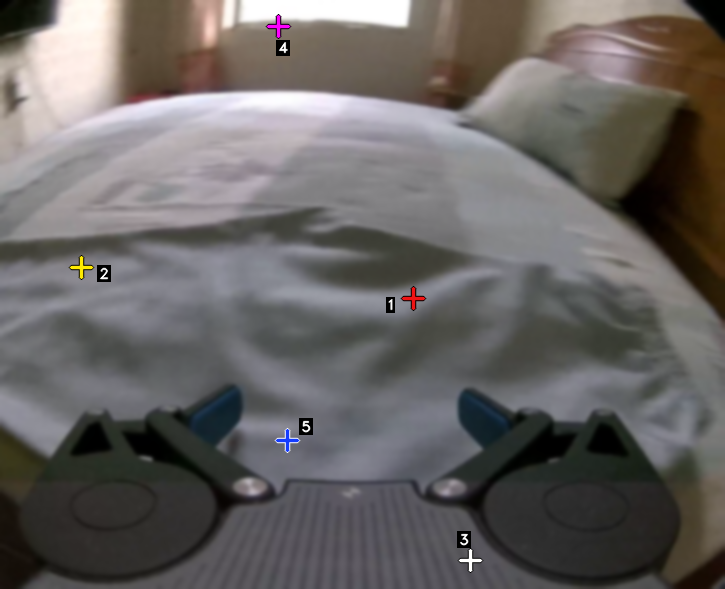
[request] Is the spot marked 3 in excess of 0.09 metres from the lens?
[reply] No
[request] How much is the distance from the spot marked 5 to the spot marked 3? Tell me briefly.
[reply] About 0.122 metres apart.
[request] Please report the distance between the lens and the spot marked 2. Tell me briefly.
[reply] Estimated at 0.233 metres.
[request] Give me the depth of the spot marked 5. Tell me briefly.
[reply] Around 0.148 metres.
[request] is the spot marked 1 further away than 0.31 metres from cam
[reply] No
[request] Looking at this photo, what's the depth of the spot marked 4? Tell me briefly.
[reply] Depth: 1.867 metres.
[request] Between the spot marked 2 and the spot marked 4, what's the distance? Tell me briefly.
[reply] 2.721 metres
